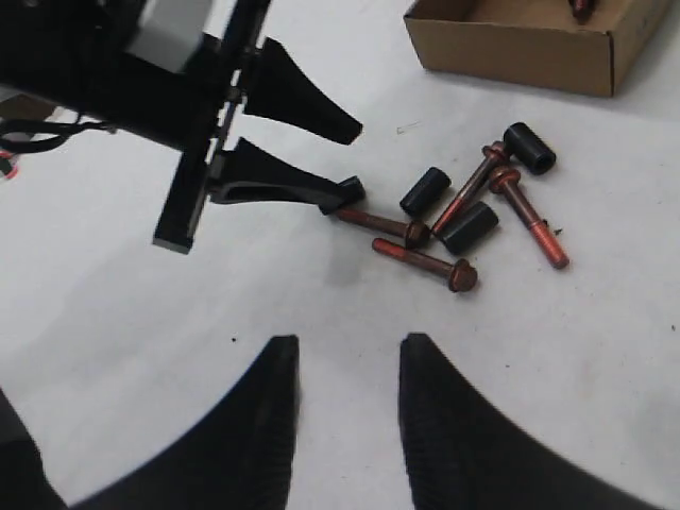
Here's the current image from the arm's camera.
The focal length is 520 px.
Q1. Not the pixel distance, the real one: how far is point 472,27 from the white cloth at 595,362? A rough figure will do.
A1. ~232 mm.

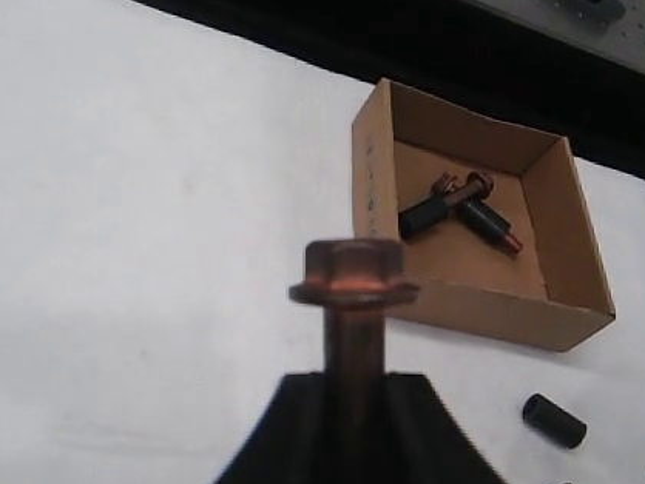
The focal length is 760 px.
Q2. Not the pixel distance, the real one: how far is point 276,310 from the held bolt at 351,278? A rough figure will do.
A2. ~309 mm.

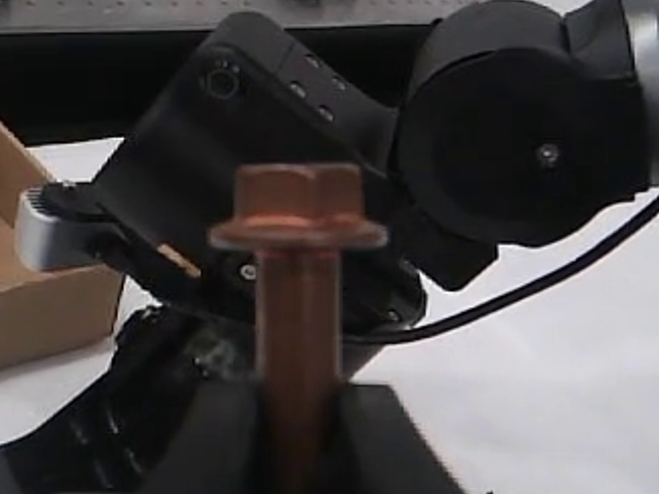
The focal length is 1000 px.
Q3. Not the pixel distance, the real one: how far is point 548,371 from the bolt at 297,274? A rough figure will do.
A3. ~514 mm.

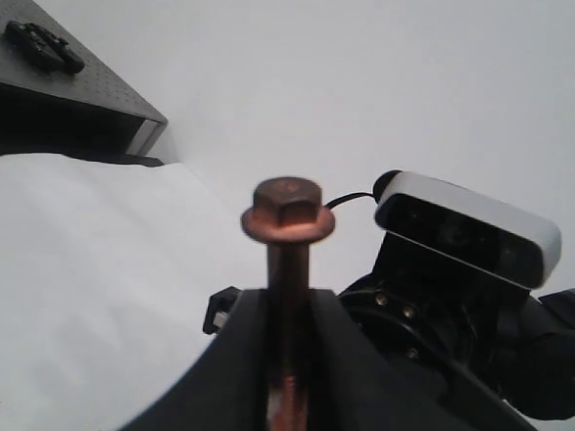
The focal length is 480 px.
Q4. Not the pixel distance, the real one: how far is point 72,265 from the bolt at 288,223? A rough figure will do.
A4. ~399 mm.

